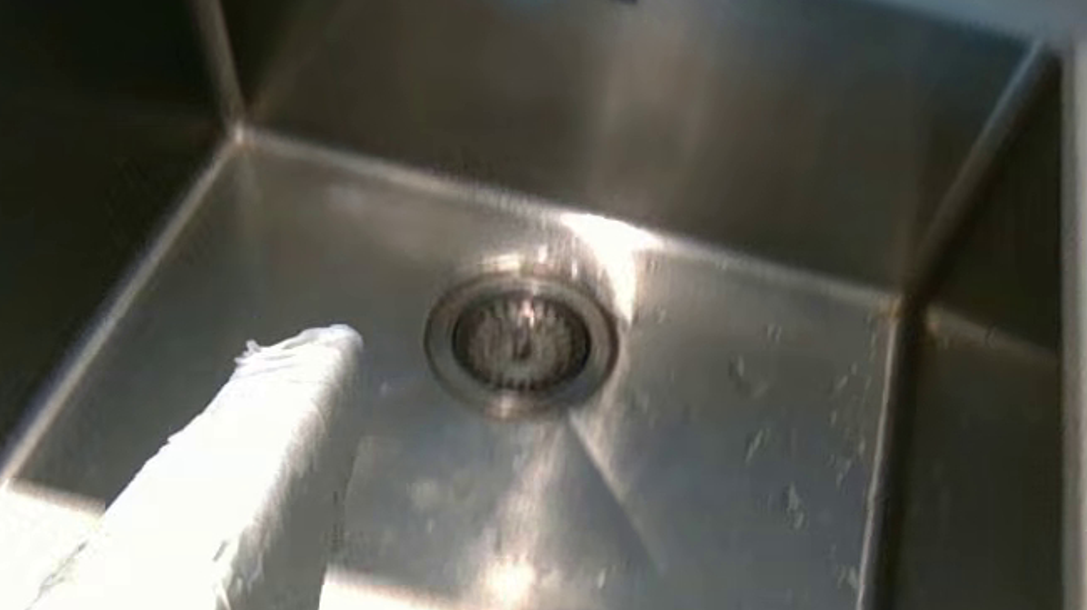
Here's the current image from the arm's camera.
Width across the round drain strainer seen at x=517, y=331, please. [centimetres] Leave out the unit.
11.4

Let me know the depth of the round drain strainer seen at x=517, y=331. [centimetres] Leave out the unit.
66.9

